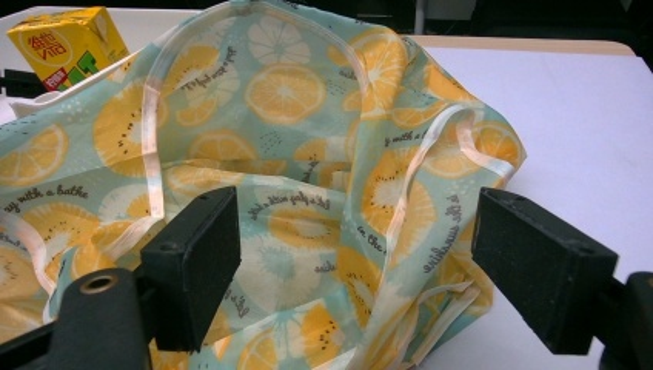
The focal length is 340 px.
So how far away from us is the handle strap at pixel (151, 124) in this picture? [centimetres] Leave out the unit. 17.7
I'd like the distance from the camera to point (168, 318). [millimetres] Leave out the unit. 68
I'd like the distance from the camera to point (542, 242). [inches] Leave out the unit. 2.8
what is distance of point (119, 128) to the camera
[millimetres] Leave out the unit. 174
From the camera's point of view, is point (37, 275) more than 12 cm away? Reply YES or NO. YES.
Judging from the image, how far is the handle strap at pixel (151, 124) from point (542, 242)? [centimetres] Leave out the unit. 18.0
